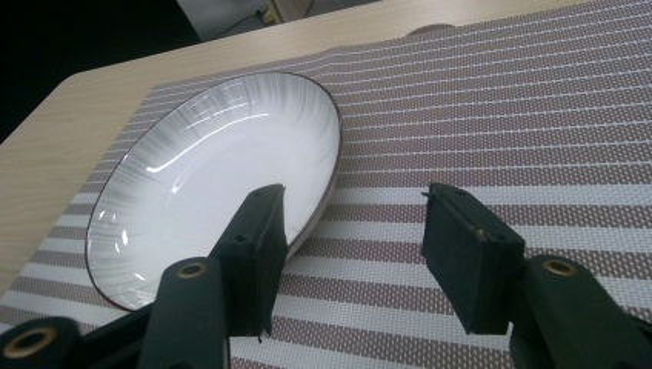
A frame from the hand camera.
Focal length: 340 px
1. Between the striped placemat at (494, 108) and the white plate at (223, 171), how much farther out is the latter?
approximately 4.9 cm
